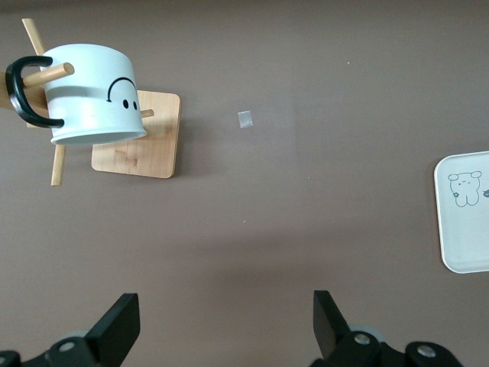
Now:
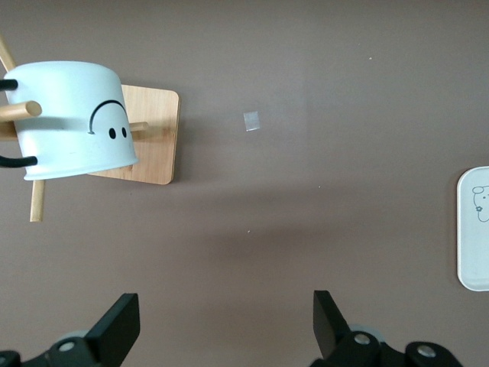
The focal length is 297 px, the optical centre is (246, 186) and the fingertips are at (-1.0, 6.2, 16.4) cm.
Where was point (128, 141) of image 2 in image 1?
[138, 113]
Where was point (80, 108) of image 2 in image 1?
[101, 81]
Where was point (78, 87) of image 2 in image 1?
[100, 64]
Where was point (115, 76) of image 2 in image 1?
[129, 61]
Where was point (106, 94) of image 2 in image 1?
[122, 72]
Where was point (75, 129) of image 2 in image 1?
[96, 97]
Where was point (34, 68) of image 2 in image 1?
[65, 48]
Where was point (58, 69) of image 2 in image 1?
[85, 48]
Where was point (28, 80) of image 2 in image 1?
[61, 57]
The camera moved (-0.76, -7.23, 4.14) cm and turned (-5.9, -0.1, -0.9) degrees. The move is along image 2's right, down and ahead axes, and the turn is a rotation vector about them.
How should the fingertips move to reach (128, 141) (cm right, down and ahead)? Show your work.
In image 1: (138, 113)
Lens distortion: small
Without the rotation = (138, 113) rotated by (5.9, 0.1, 0.9) degrees = (137, 78)
Shift in y = 78 − 141 = -63 px
Pixels from centre = 78 − 186 = -108 px
Depth = (focal length × move down − pixels from centre × move ahead) ÷ shift = (297 × (-7.23) − (-108) × 4.14) ÷ (-63) = (-2147.31 − (-447.12)) ÷ (-63) = -1700.19 ÷ (-63) = 27.0 cm
Right of the camera ≈ -10.9 cm
Down from the camera ≈ -4.2 cm
Offset = (right, down, depth) − fingertips = (-10.9, -4.2, 27.0) − (-1.0, 6.2, 16.4) = (-9.9, -10.4, 10.6) cm
Between the fingers? no
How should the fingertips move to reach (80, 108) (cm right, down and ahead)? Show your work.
In image 1: (101, 81)
Lens distortion: small
Without the rotation = (101, 81) rotated by (5.9, 0.1, 0.9) degrees = (97, 43)
Shift in y = 43 − 108 = -65 px
Pixels from centre = 43 − 186 = -143 px
Depth = (focal length × move down − pixels from centre × move ahead) ÷ shift = (297 × (-7.23) − (-143) × 4.14) ÷ (-65) = (-2147.31 − (-592.02)) ÷ (-65) = -1555.29 ÷ (-65) = 23.9 cm
Right of the camera ≈ -13.5 cm
Down from the camera ≈ -6.4 cm
Offset = (right, down, depth) − fingertips = (-13.5, -6.4, 23.9) − (-1.0, 6.2, 16.4) = (-12.5, -12.6, 7.5) cm
Between the fingers? no
